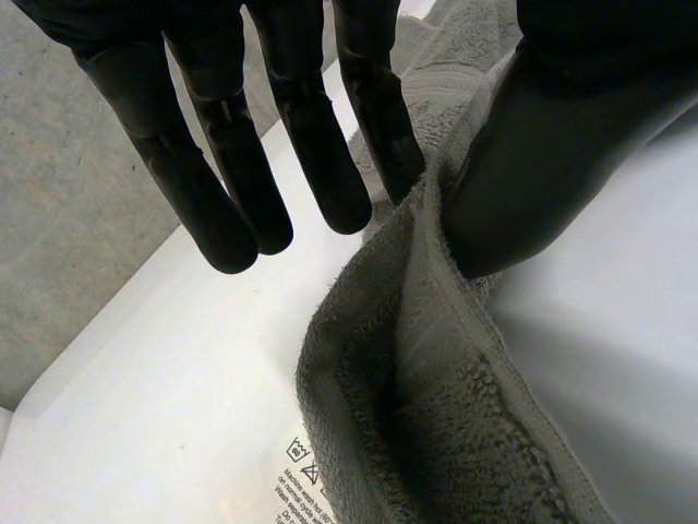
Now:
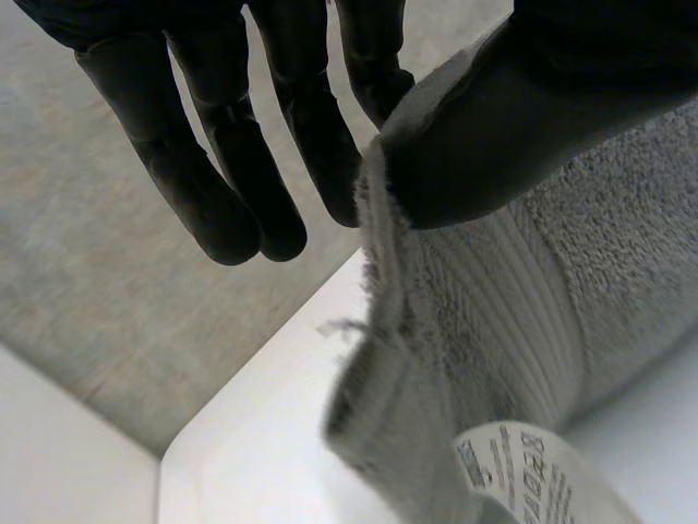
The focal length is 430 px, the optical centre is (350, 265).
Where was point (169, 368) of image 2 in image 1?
[12, 310]
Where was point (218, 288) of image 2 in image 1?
[64, 215]
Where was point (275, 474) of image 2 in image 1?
[105, 416]
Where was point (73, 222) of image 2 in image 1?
out of view
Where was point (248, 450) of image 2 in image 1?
[89, 392]
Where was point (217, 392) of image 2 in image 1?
[80, 333]
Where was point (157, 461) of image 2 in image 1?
[8, 413]
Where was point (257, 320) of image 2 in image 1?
[121, 250]
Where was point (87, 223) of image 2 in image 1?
out of view
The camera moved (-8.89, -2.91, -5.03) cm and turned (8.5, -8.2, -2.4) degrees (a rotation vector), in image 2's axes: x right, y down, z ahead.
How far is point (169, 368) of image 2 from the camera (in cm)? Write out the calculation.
In image 1: (12, 310)
Lens distortion: small
Corrected for the turn = (12, 310) rotated by (-8.5, 8.2, 2.4) degrees = (93, 356)
Disparity in x = 93 − 169 = -76 px
Pixels from centre = 93 − 350 = -257 px
Depth = (focal length × move right − pixels from centre × move ahead) / disparity = (430 × (-8.89) − (-257) × (-5.03)) / (-76) = (-3822.7 − 1292.71) / (-76) = -5115.41 / (-76) = 67.3 cm
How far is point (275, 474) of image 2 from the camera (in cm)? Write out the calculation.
In image 1: (105, 416)
Lens distortion: small
Corrected for the turn = (105, 416) rotated by (-8.5, 8.2, 2.4) degrees = (162, 469)
Disparity in x = 162 − 275 = -113 px
Pixels from centre = 162 − 350 = -188 px
Depth = (focal length × move right − pixels from centre × move ahead) / disparity = (430 × (-8.89) − (-188) × (-5.03)) / (-113) = (-3822.7 − 945.64) / (-113) = -4768.34 / (-113) = 42.2 cm
